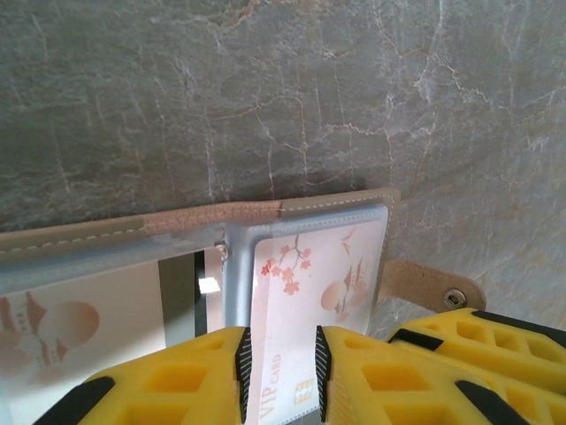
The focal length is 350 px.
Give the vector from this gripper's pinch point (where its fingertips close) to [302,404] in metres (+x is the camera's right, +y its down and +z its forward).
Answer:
(0.009, 0.049, 0.058)

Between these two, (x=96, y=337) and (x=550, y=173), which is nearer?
(x=96, y=337)

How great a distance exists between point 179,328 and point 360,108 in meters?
0.100

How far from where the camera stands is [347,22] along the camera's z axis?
11.3 cm

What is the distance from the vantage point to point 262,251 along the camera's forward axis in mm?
109

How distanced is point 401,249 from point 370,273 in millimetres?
43

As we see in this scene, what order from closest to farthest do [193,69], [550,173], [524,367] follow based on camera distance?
[193,69] < [524,367] < [550,173]

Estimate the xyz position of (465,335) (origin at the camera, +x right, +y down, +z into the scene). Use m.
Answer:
(0.074, 0.048, 0.137)

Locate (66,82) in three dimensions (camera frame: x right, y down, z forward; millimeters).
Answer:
(-47, -29, 76)

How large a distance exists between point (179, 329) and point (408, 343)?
83 millimetres

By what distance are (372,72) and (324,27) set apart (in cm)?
2.8

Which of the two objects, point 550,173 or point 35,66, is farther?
point 550,173

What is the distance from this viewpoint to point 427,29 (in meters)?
0.135

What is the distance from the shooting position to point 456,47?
0.149 m

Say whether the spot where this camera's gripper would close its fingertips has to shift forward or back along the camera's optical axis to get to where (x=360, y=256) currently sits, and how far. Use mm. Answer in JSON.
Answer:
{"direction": "forward", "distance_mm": 40}

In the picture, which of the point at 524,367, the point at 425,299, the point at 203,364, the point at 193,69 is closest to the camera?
the point at 203,364

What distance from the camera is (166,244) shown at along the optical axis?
0.100 meters

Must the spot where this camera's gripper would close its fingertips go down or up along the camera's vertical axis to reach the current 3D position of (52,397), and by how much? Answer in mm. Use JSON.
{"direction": "down", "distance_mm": 18}

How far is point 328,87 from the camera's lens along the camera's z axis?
11.7 centimetres

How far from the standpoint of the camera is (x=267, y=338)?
12.4 cm

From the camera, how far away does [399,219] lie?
166 millimetres

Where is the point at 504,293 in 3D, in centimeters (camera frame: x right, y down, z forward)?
(19.2, 6.8, 29.3)

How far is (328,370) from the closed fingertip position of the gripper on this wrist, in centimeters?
2.0

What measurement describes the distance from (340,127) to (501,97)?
0.383 ft

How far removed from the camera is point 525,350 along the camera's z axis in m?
0.126

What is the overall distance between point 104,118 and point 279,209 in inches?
2.30

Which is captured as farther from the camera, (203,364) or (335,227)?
(335,227)
